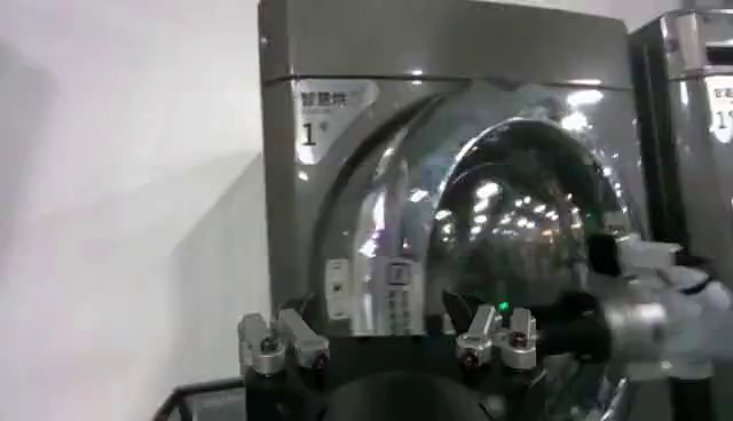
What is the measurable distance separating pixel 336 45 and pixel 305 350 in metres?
0.52

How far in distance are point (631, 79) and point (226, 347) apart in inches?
50.34

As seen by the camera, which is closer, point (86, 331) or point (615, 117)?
point (615, 117)

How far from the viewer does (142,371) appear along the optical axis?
1.17 meters

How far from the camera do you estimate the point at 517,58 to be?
2.074 ft

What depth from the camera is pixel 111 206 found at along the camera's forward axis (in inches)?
46.86

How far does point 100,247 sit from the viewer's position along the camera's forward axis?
3.847ft

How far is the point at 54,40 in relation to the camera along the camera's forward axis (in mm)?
1197

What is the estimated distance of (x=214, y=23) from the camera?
4.302ft

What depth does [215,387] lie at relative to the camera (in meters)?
1.15

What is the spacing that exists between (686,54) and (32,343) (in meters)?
1.76

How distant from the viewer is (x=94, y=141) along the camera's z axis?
1196mm

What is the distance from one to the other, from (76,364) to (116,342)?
0.12 m

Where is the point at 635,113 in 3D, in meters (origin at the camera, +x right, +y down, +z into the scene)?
(0.488, -0.175, 0.675)

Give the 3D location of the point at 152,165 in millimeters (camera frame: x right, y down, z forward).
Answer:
(-690, -149, 1228)

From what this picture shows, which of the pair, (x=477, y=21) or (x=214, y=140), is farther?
(x=214, y=140)
